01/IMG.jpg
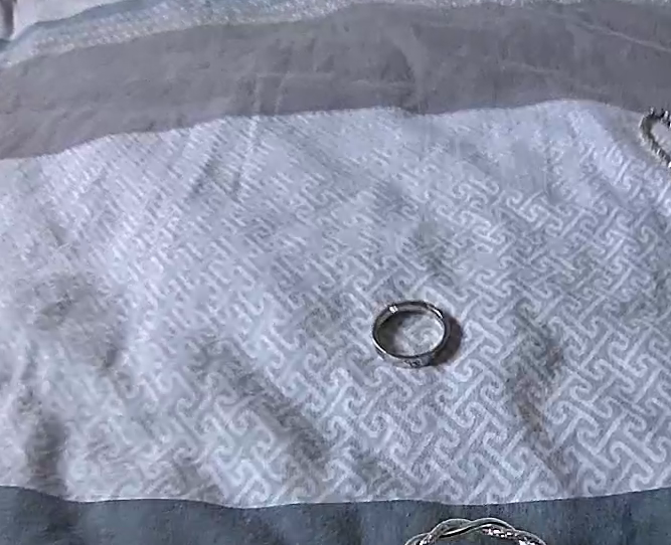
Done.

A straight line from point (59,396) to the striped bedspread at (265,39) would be 0.254 meters long.
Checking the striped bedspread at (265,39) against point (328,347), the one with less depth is point (328,347).
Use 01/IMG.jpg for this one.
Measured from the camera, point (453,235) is 0.195 meters away.
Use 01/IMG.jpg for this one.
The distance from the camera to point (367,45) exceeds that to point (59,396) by 0.157 meters.
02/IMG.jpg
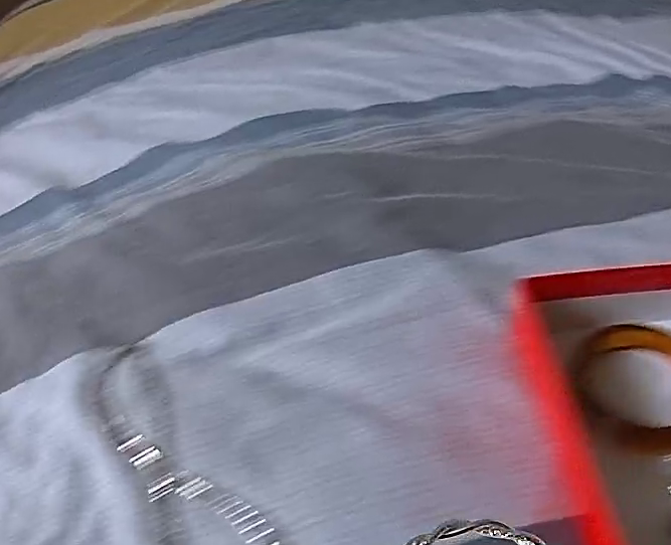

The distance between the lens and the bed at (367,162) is 0.469 meters.
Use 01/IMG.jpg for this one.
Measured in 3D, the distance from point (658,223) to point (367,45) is 0.199 meters.
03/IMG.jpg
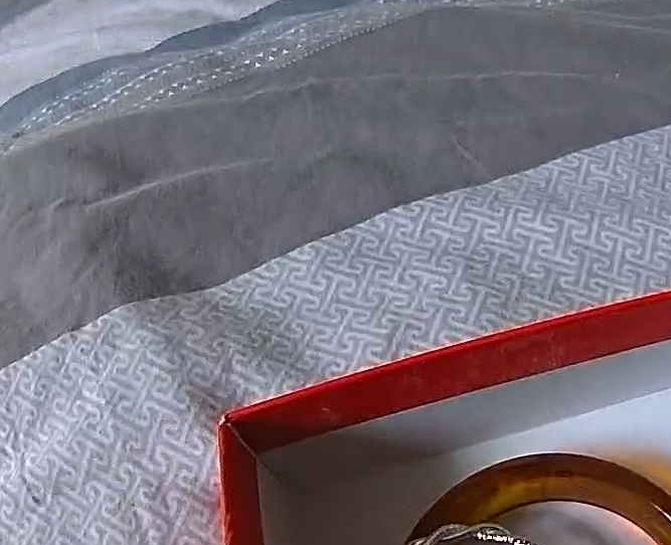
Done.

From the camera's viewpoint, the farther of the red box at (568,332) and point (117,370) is point (117,370).
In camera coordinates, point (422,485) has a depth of 0.131 meters.
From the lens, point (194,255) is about 0.205 meters away.
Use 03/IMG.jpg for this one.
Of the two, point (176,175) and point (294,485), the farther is point (176,175).
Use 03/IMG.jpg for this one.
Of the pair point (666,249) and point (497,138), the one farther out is point (497,138).
